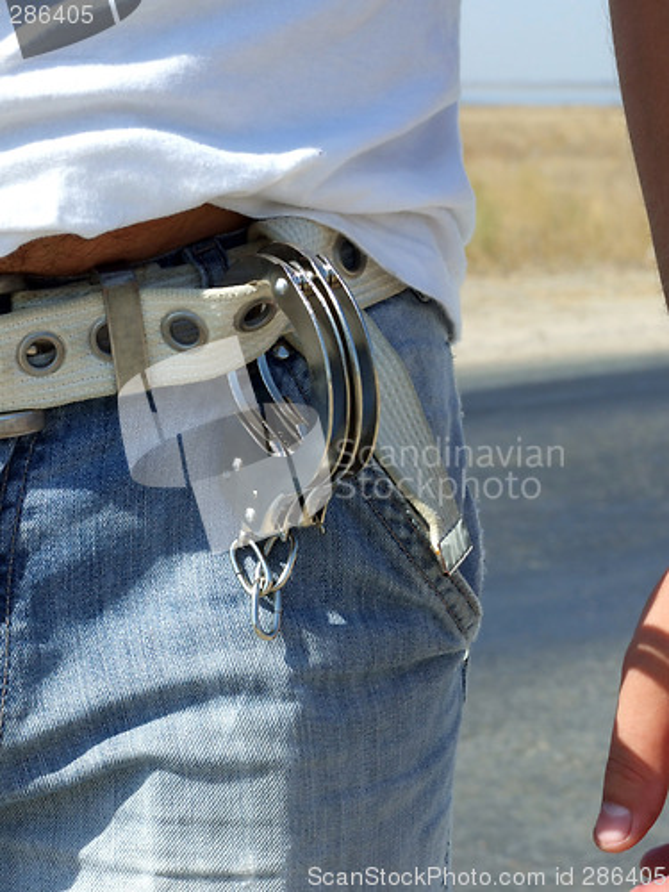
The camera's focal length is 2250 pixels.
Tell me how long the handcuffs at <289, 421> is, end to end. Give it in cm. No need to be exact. 14 centimeters
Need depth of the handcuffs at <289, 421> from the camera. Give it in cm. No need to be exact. 84 centimeters
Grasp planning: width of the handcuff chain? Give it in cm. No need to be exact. 2 centimeters
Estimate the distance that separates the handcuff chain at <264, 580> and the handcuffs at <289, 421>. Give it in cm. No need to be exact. 6 centimeters
